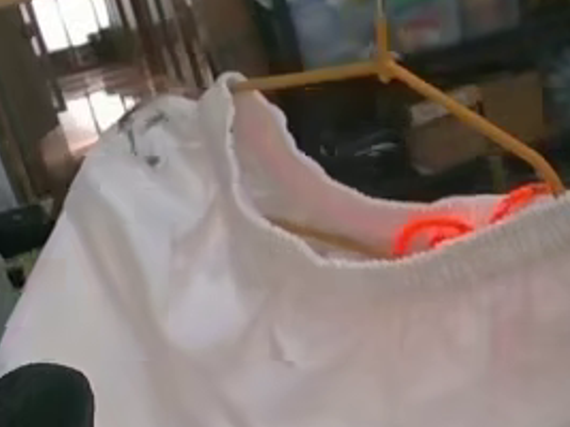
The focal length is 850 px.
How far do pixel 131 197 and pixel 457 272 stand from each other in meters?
0.14

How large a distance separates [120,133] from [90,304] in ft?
0.24

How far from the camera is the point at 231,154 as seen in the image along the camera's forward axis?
13.30 inches

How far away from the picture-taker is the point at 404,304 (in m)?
0.31

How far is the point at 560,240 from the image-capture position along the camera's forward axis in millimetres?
283

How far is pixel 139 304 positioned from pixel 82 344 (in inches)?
1.16

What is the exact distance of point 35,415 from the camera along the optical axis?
85 millimetres

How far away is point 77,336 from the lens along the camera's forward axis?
34.0 cm

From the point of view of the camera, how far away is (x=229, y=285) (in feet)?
1.09

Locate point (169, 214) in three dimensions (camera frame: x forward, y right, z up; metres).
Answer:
(0.347, -0.047, -0.001)

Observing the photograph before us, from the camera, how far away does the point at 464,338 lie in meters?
0.31

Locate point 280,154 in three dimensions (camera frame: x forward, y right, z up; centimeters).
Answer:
(35.3, -0.2, 2.3)

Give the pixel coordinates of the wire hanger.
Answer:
(385, 65)

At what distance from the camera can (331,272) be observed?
311 mm
